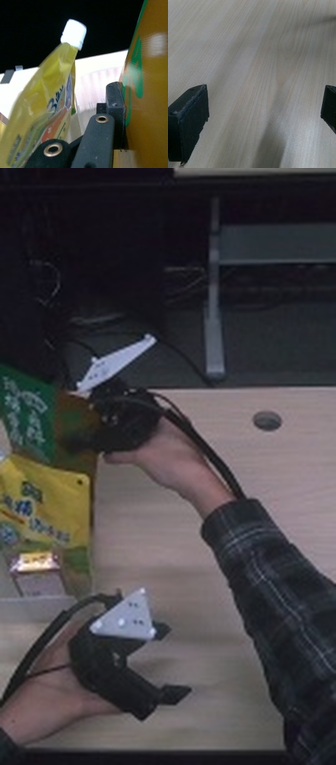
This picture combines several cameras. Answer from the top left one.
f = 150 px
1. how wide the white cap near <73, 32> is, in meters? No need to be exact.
I'd put it at 0.02 m.
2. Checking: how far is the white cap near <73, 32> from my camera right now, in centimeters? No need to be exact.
About 14 cm from the camera.
